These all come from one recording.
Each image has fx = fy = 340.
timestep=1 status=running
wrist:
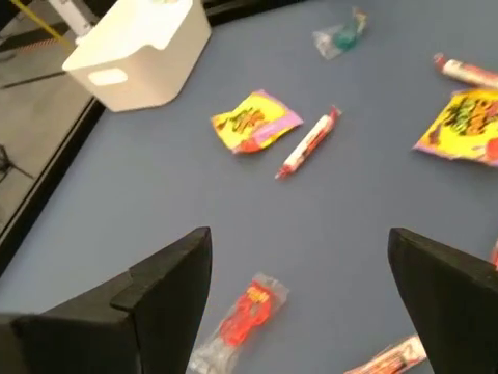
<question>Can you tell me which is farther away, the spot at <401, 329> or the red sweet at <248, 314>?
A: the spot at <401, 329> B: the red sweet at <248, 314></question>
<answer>B</answer>
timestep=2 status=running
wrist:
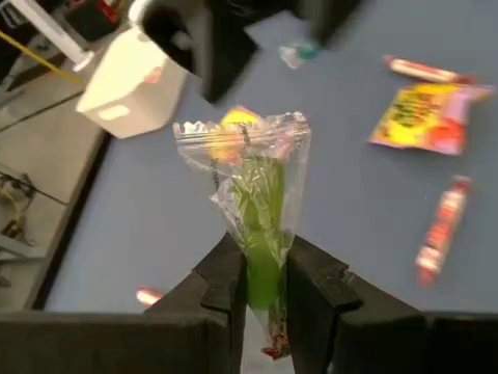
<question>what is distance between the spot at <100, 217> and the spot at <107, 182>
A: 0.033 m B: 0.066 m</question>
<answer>B</answer>
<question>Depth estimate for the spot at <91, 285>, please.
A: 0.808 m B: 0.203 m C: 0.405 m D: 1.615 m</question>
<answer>C</answer>
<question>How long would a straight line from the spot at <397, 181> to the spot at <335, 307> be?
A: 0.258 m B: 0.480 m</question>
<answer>A</answer>
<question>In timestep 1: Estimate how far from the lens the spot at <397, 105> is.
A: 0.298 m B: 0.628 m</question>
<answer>A</answer>
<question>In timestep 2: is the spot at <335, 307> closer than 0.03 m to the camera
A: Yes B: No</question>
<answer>B</answer>
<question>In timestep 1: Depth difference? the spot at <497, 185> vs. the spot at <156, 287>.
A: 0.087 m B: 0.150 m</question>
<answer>B</answer>
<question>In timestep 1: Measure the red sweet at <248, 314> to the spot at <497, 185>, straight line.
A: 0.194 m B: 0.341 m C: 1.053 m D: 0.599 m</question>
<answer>A</answer>
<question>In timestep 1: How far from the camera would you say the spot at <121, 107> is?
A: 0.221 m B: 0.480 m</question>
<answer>B</answer>
